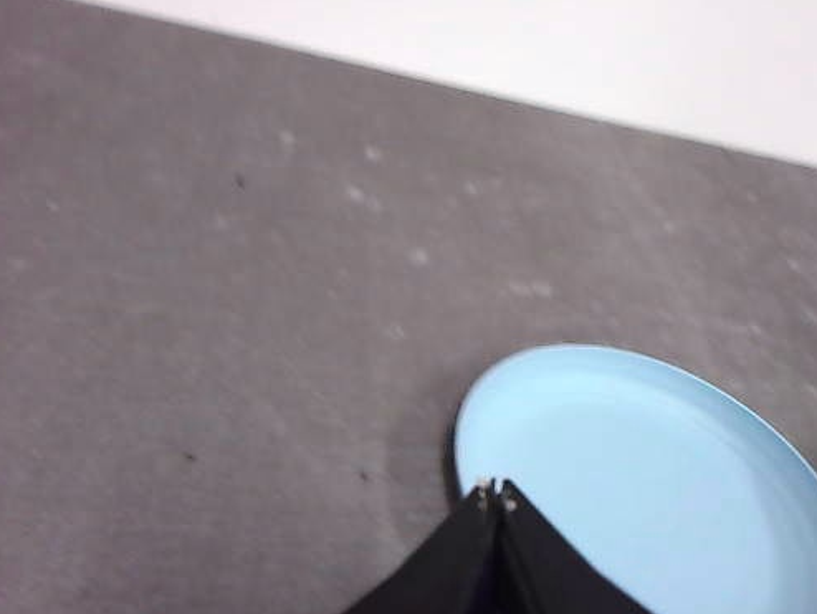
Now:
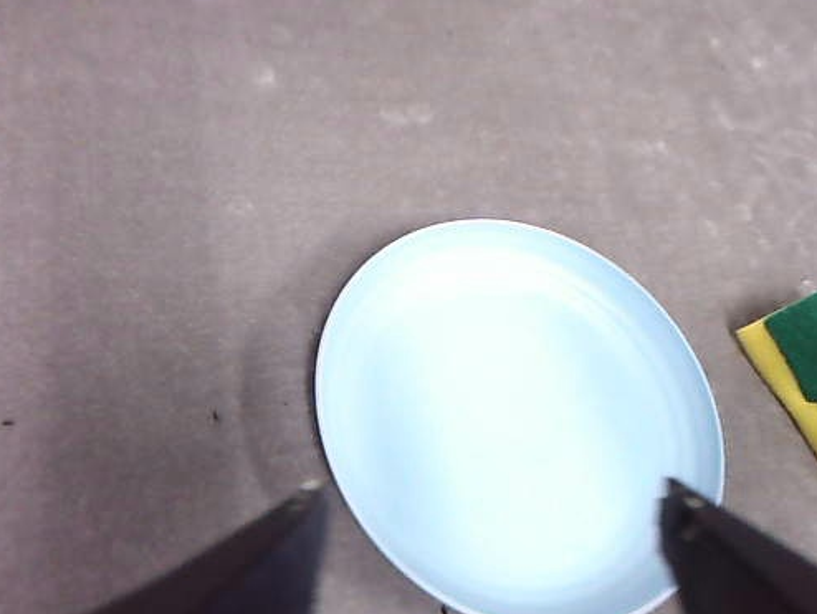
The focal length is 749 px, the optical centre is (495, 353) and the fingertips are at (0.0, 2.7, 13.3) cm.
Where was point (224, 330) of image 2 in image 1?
[375, 415]
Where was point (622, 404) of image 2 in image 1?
[746, 515]
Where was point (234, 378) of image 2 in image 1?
[381, 450]
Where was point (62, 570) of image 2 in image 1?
[219, 574]
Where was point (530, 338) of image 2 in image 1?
[652, 449]
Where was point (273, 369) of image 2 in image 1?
[414, 448]
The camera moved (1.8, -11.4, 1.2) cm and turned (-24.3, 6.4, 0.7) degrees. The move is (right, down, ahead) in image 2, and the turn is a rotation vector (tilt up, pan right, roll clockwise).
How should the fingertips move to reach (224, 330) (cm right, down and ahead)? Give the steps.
Same point in image 1: (375, 415)
Lens distortion: small
Corrected for the turn = (375, 415) rotated by (24.3, -6.4, -0.7) degrees = (275, 86)
Disparity in y = 86 - 330 = -244 px
Pixels from centre = 86 - 353 = -267 px
Depth = (focal length * move down - pixels from centre * move ahead) / disparity = (749 * (-11.4) - (-267) * 1.2) / (-244) = (-8538.6 - (-320.4)) / (-244) = -8218.2 / (-244) = 33.7 cm
Right of the camera = (x - centre x) * depth / focal length = (224 - 495) * 33.7 / 749 = -12.2 cm
Down from the camera = (y - centre y) * depth / focal length = (330 - 353) * 33.7 / 749 = -1.0 cm
Offset = (right, down, depth) - fingertips = (-12.2, -1.0, 33.7) - (0.0, 2.7, 13.3) = (-12.2, -3.7, 20.4) cm
Between the fingers? no
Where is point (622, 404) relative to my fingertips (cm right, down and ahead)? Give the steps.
Same point in image 1: (746, 515)
Lens distortion: small
Corrected for the turn = (746, 515) rotated by (24.3, -6.4, -0.7) degrees = (655, 190)
Disparity in y = 190 - 404 = -214 px
Pixels from centre = 190 - 353 = -163 px
Depth = (focal length * move down - pixels from centre * move ahead) / disparity = (749 * (-11.4) - (-163) * 1.2) / (-214) = (-8538.6 - (-195.6)) / (-214) = -8343 / (-214) = 39.0 cm
Right of the camera = (x - centre x) * depth / focal length = (622 - 495) * 39.0 / 749 = 6.6 cm
Down from the camera = (y - centre y) * depth / focal length = (404 - 353) * 39.0 / 749 = 2.7 cm
Offset = (right, down, depth) - fingertips = (6.6, 2.7, 39.0) - (0.0, 2.7, 13.3) = (6.6, 0.0, 25.7) cm
Between the fingers? no
